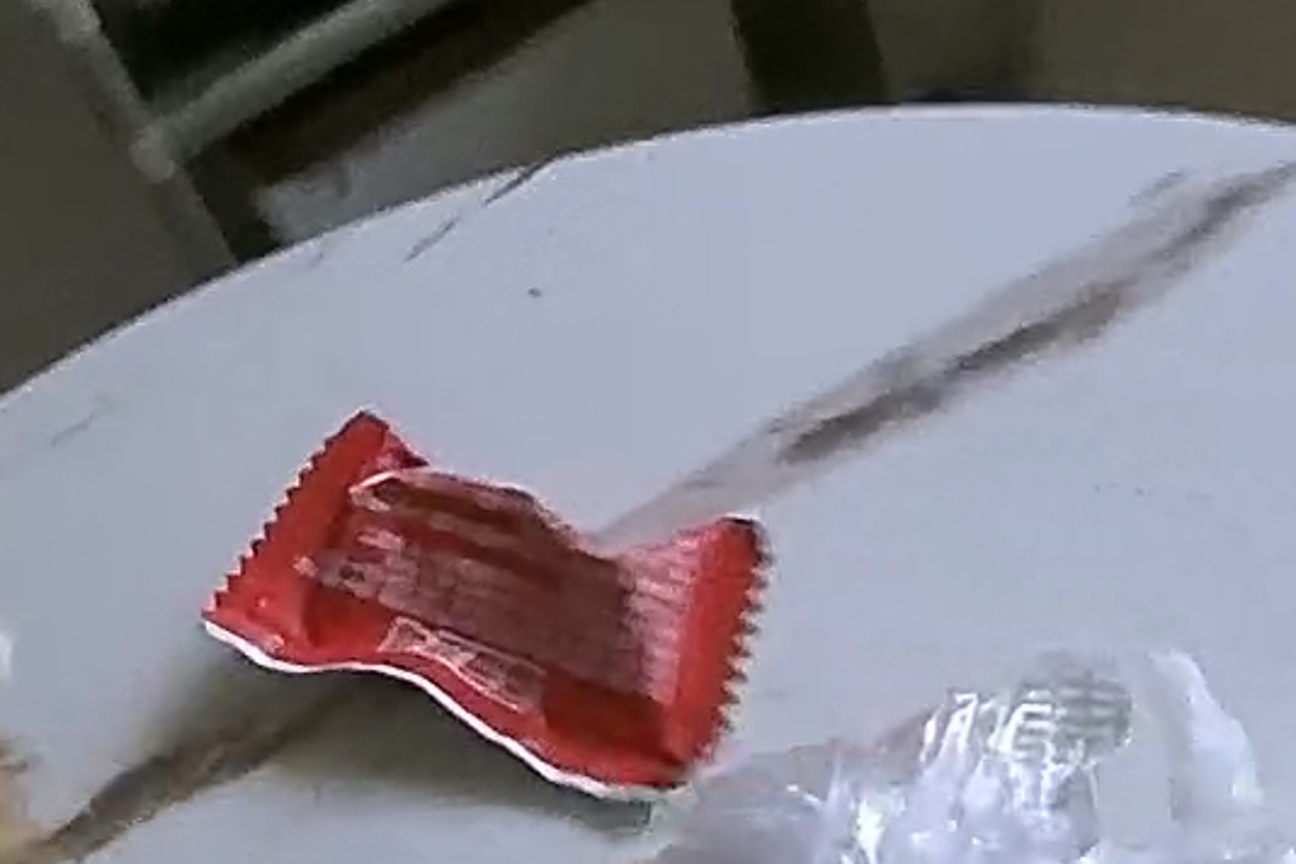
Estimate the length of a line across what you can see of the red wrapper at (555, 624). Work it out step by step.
Actual size ~ 6.3 cm
Edge pixels: (259, 541), (738, 676)
Size in pixels = sqrt((738 - 259)**2 + (676 - 541)**2) = 498 px
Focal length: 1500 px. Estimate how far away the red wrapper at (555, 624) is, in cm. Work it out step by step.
Depth = focal length * actual size / size in pixels = 1500 * 6.3 / 498 = 19.0 cm
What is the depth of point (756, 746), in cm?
17.7
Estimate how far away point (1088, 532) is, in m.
0.186
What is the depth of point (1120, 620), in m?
0.177
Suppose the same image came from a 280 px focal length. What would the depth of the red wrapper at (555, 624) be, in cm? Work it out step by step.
Depth = focal length * actual size / size in pixels = 280 * 6.3 / 498 = 3.5 cm
